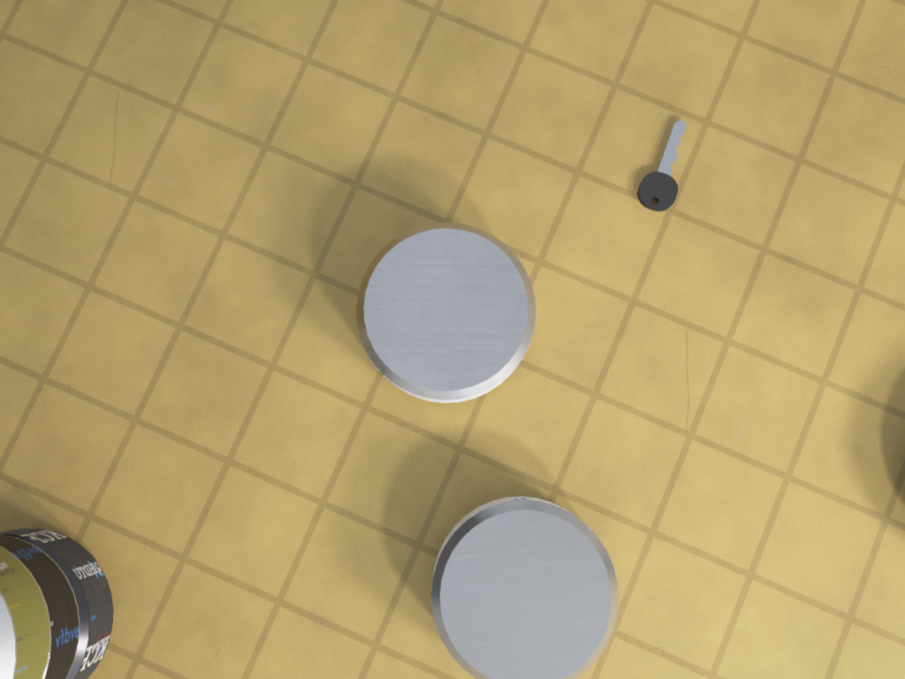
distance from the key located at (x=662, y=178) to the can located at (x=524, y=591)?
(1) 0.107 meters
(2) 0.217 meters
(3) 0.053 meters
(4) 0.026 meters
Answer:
(2)
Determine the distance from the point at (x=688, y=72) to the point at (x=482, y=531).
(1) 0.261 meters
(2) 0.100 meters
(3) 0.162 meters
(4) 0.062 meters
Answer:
(1)
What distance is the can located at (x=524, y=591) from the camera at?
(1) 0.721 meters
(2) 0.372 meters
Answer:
(2)
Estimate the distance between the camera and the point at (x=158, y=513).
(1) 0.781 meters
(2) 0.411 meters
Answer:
(2)
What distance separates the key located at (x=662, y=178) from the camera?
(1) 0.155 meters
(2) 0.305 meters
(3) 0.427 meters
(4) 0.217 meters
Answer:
(3)
